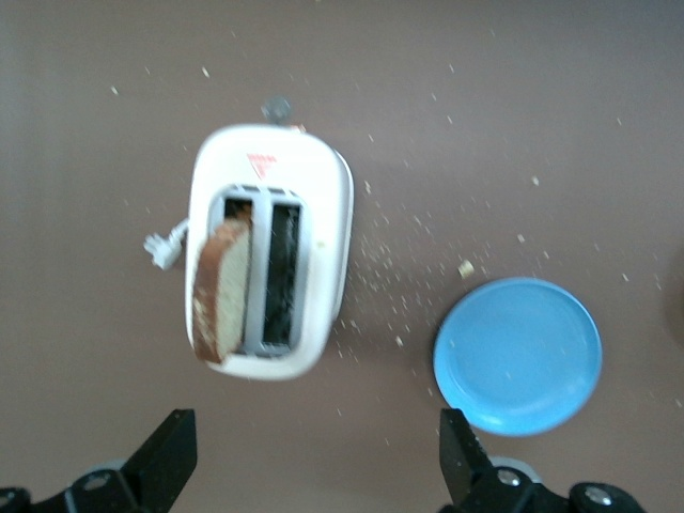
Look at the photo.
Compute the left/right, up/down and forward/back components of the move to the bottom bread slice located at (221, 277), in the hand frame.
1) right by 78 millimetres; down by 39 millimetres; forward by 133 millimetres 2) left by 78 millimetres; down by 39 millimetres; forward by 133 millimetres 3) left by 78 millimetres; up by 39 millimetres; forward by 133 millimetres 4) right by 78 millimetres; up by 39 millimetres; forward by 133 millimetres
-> 3) left by 78 millimetres; up by 39 millimetres; forward by 133 millimetres
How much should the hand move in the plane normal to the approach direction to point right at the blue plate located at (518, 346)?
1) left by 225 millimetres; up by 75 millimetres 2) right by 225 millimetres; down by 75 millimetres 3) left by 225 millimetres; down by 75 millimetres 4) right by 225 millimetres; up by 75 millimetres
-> 2) right by 225 millimetres; down by 75 millimetres
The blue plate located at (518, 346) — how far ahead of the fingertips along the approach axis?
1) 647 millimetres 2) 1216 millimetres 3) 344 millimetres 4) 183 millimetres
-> 3) 344 millimetres
